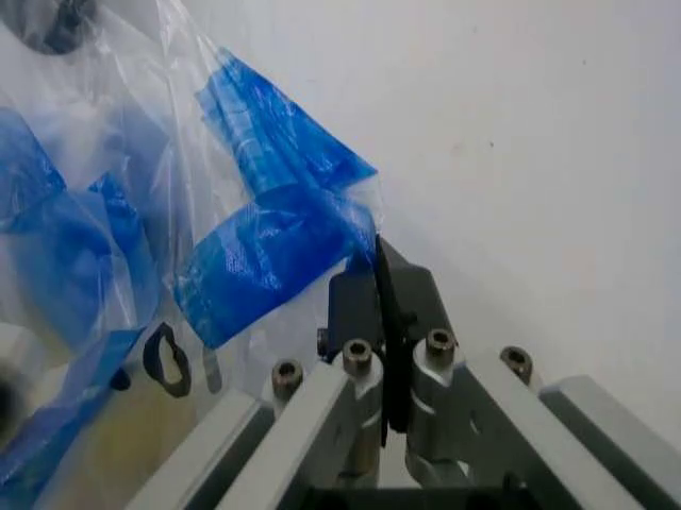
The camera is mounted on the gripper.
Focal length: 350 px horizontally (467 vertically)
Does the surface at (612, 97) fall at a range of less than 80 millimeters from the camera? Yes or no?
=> No.
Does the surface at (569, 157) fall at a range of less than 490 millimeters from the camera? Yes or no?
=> Yes.
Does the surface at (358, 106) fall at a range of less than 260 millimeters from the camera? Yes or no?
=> Yes.
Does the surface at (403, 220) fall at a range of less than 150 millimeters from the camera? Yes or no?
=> No.
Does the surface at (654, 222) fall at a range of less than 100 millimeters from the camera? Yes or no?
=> No.
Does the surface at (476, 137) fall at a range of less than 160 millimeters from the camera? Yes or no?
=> No.
